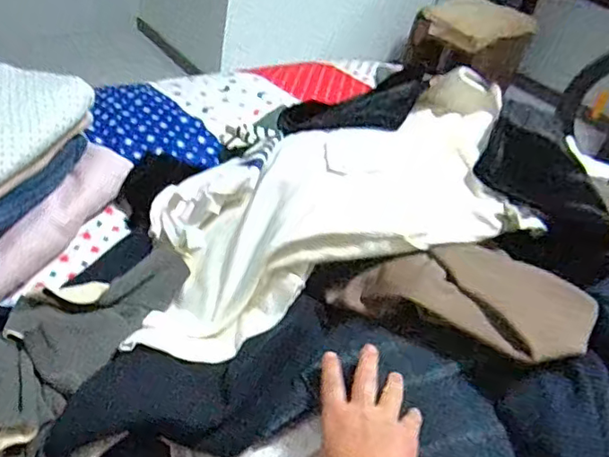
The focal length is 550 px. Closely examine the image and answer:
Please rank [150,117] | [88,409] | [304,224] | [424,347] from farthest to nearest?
[150,117], [304,224], [424,347], [88,409]

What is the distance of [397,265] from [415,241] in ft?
0.12

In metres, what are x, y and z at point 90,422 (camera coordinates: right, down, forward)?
(-0.212, 0.192, 0.508)

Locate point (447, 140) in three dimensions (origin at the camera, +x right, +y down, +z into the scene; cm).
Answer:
(16.5, -10.5, 73.9)

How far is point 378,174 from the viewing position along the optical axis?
2.258 ft

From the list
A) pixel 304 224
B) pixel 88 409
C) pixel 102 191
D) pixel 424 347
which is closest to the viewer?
pixel 88 409

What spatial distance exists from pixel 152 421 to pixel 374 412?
21.6cm

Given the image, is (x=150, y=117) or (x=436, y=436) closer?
(x=436, y=436)

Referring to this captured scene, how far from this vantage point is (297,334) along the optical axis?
23.62 inches

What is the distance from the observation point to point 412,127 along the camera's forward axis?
755 millimetres

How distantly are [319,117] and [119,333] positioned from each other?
469 mm

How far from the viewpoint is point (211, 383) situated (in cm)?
57.1

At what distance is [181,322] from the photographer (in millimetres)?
714

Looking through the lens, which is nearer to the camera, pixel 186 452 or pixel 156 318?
pixel 186 452

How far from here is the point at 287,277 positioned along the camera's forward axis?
66.7 cm

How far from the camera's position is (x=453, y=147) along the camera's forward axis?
2.405ft

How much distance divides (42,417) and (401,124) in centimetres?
55.5

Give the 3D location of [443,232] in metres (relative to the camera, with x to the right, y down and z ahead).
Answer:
(0.147, 0.007, 0.664)

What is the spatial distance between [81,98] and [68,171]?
11.8cm

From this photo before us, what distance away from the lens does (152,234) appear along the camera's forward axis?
2.727 ft

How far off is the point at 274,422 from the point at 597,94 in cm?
231.6

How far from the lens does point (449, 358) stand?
1.928 ft
